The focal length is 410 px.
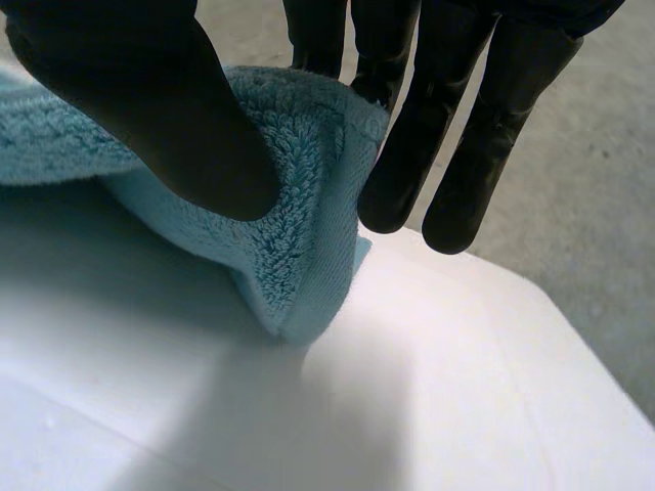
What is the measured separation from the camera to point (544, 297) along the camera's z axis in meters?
0.574

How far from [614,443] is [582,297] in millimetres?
410

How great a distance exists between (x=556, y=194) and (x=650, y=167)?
0.123 meters

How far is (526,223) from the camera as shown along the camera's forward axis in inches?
24.27

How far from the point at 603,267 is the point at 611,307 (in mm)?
69

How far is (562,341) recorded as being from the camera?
43.1 cm

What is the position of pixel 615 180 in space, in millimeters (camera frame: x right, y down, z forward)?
(419, -89, 574)

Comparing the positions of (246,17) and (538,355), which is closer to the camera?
(538,355)

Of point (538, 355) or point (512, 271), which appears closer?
point (538, 355)

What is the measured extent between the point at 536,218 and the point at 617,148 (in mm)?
139

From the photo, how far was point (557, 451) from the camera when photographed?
0.242 metres

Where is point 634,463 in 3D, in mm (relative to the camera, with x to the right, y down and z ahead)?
(206, 148, 266)

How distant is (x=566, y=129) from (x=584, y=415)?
1.394ft

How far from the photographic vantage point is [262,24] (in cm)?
61.6

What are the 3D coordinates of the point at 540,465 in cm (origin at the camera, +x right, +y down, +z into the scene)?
(12.2, 12.6, 22.4)

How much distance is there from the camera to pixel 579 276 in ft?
2.042

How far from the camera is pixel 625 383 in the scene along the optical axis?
2.165 ft

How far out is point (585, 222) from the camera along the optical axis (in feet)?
1.963

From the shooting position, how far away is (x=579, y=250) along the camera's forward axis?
611 millimetres

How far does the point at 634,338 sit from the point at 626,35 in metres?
0.448
